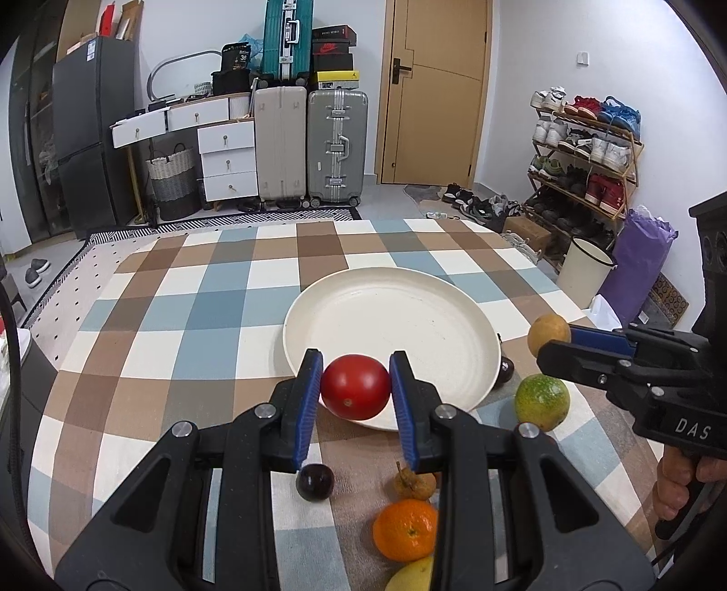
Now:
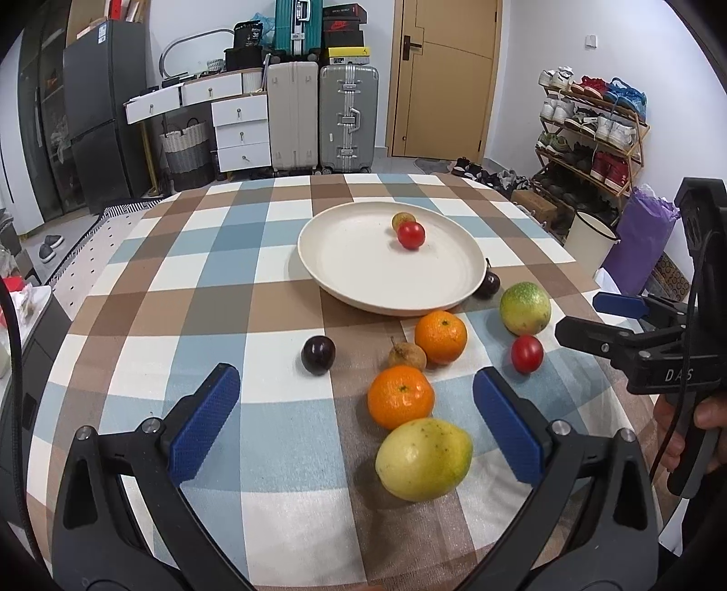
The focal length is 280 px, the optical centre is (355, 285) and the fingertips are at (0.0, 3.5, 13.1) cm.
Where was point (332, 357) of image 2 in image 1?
[331, 485]
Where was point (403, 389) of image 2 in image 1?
[412, 532]
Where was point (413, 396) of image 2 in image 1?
[422, 537]
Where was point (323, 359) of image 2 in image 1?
[321, 489]
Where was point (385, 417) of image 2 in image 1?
[392, 553]
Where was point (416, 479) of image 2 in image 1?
out of view
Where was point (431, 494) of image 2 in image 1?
out of view
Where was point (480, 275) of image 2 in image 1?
[495, 368]
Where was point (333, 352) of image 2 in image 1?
[332, 479]
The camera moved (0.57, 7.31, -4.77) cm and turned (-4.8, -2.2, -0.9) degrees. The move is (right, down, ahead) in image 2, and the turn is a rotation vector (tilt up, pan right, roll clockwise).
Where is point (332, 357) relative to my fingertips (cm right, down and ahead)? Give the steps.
Same point in image 1: (331, 485)
Lens distortion: too large to triangulate
Depth: about 22.4 cm
Right of the camera: about -1.9 cm
Down from the camera: about 5.9 cm
Offset = (right, down, depth) - fingertips = (-1.9, 5.9, 22.4) - (0.0, 3.5, 13.1) = (-1.9, 2.4, 9.3) cm
Between the fingers? no
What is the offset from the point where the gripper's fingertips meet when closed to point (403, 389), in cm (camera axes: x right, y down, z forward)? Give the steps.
Same point in image 1: (412, 532)
Lens distortion: too large to triangulate
Depth: about 17.9 cm
Right of the camera: about 3.2 cm
Down from the camera: about 7.0 cm
Offset = (right, down, depth) - fingertips = (3.2, 7.0, 17.9) - (0.0, 3.5, 13.1) = (3.2, 3.5, 4.8) cm
Between the fingers? no
